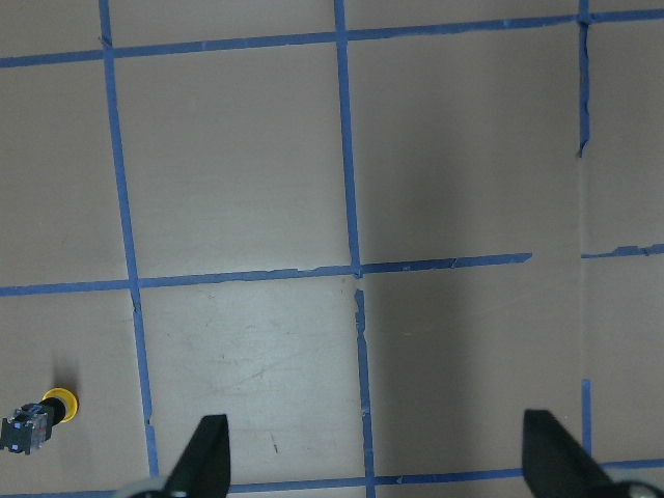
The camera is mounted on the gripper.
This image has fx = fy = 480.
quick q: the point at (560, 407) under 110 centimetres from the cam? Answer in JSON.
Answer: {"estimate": true}
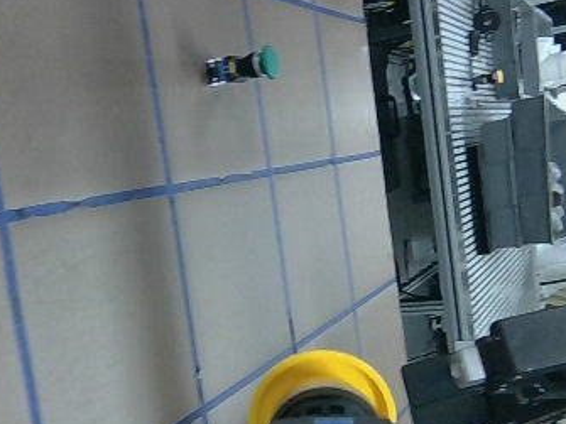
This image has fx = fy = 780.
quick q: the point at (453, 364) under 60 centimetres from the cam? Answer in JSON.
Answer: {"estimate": true}
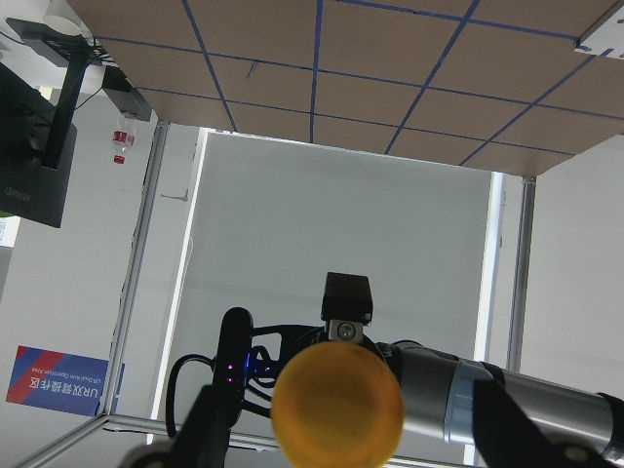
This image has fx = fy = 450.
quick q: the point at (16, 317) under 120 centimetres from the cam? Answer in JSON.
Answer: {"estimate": false}
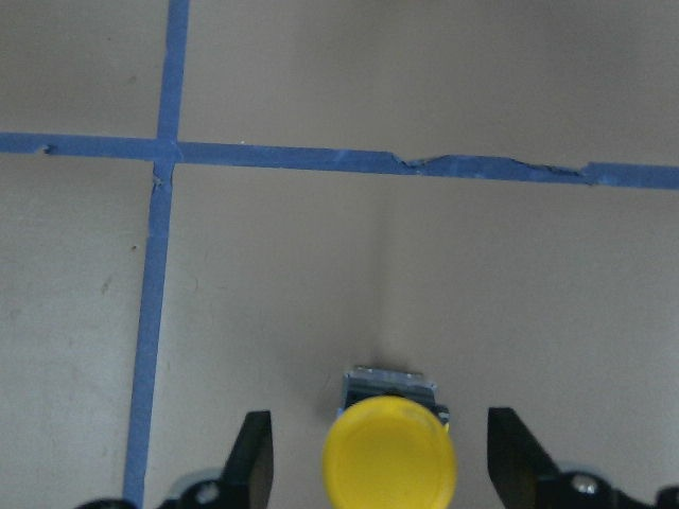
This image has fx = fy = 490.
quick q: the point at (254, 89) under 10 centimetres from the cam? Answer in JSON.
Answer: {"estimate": false}
